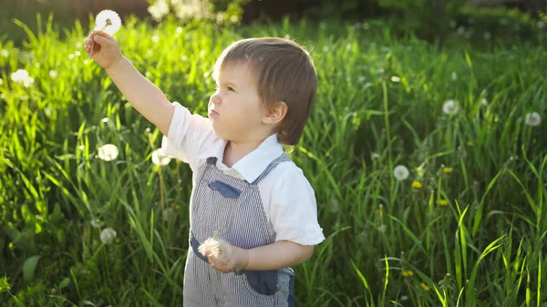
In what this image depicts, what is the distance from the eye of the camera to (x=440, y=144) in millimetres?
2674

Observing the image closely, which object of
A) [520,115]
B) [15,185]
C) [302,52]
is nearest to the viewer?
[302,52]

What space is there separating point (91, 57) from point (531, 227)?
134cm

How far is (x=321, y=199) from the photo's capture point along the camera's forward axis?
2258 mm

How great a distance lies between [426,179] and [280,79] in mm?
1009

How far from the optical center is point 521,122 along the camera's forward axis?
2748 mm

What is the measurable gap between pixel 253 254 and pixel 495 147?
1473mm

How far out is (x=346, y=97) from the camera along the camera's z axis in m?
3.12

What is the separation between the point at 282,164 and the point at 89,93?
1.85 metres

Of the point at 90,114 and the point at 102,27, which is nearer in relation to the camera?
the point at 102,27

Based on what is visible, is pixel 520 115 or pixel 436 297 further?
pixel 520 115

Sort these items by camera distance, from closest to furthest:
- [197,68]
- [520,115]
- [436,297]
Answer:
[436,297] → [520,115] → [197,68]

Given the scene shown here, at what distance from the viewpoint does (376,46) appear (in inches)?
193

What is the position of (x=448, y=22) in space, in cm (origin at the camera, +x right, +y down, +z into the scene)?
(165, -124, 627)

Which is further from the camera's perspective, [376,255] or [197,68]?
[197,68]

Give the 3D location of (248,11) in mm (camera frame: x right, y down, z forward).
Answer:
(-346, -1964, 9141)

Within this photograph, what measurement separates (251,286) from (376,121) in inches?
63.6

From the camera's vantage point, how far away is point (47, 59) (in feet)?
12.1

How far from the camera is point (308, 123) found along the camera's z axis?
2.84m

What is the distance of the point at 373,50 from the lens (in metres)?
4.25

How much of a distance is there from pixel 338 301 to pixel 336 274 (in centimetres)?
25

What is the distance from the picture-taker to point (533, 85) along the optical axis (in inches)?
117

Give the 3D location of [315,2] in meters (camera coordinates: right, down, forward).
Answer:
(0.62, -2.21, 9.65)
